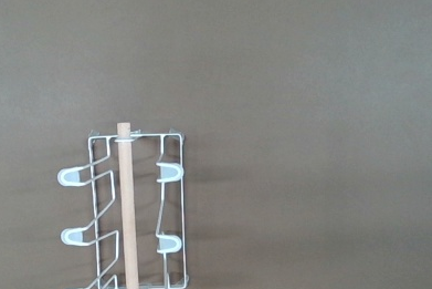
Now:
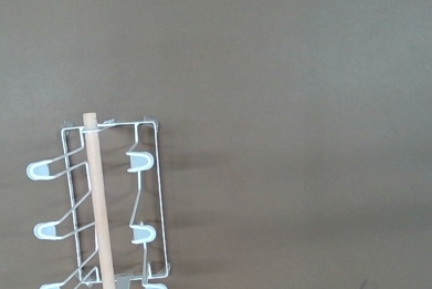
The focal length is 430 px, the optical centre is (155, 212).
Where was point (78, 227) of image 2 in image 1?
[100, 235]
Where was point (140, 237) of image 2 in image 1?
[166, 247]
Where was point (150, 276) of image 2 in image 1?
[169, 286]
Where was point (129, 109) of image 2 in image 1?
[156, 120]
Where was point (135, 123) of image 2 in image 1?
[161, 135]
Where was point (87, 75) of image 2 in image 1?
[117, 86]
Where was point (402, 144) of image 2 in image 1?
[424, 166]
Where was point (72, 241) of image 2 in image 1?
[93, 249]
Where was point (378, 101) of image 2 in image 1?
[402, 123]
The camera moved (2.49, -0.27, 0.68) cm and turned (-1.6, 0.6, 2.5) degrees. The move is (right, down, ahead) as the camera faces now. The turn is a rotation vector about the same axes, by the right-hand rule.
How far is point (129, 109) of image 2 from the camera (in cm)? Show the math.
Same point in image 1: (156, 120)
Lens distortion: small
Corrected for the turn = (156, 120) rotated by (1.6, -0.6, -2.5) degrees = (147, 108)
Disparity in x = 147 - 129 = 18 px
Pixels from centre = 147 - 155 = -8 px
Depth = (focal length * move right - pixels from centre * move ahead) / disparity = (430 * 2.49 - (-8) * 0.68) / 18 = (1070.7 - (-5.44)) / 18 = 1076.14 / 18 = 59.8 cm
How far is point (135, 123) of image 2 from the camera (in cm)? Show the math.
Same point in image 1: (161, 135)
Lens distortion: small
Corrected for the turn = (161, 135) rotated by (1.6, -0.6, -2.5) degrees = (153, 122)
Disparity in x = 153 - 135 = 18 px
Pixels from centre = 153 - 155 = -2 px
Depth = (focal length * move right - pixels from centre * move ahead) / disparity = (430 * 2.49 - (-2) * 0.68) / 18 = (1070.7 - (-1.36)) / 18 = 1072.06 / 18 = 59.6 cm
